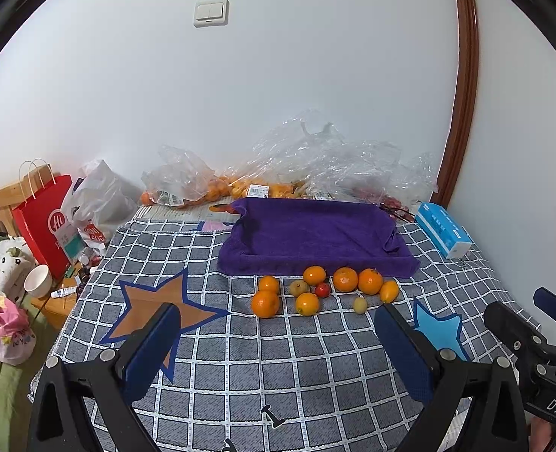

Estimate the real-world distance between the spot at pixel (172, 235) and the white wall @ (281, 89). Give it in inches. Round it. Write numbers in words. eighteen inches
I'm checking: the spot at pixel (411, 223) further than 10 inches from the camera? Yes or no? yes
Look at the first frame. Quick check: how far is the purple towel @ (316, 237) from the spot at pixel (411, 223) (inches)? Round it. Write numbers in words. eleven inches
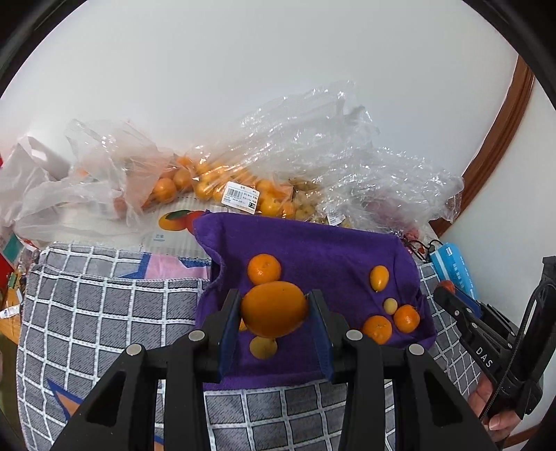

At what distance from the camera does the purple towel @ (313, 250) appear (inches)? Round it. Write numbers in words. thirteen inches
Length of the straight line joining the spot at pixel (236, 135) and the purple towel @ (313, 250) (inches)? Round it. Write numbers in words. eight inches
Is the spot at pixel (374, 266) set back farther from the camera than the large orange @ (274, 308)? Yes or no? yes
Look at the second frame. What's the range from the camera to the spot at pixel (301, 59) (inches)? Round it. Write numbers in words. ten inches
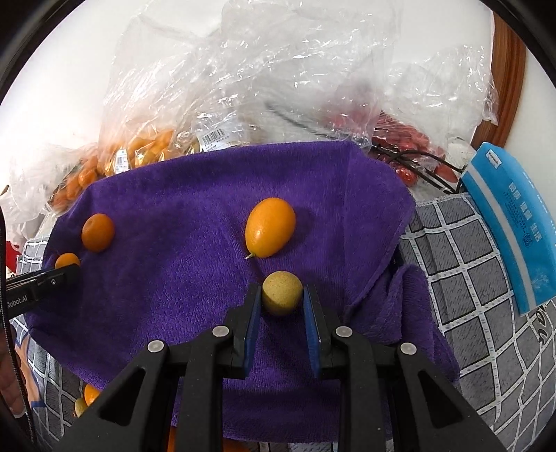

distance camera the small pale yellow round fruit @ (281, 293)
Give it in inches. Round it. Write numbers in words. four inches
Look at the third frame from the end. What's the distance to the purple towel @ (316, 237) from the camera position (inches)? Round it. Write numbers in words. nineteen inches
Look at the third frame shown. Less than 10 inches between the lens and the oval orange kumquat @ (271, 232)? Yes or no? yes
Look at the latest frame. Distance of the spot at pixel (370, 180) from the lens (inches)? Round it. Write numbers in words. six inches
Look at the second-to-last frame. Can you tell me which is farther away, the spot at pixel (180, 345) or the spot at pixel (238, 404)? the spot at pixel (238, 404)
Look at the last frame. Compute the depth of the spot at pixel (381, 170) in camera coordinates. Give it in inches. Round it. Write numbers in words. six inches
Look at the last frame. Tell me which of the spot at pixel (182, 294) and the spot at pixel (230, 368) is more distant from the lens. the spot at pixel (182, 294)
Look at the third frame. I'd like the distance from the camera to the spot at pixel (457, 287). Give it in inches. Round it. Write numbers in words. five inches
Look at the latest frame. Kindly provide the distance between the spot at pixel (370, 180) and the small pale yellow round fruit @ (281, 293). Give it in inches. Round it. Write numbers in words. four inches
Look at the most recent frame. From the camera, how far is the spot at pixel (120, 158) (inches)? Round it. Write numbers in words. nine inches
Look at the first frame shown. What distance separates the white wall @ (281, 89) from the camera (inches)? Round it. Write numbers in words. twenty-one inches
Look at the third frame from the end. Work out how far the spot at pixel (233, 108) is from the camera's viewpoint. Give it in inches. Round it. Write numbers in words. twenty-two inches
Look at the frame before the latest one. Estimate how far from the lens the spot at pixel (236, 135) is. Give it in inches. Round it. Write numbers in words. eleven inches
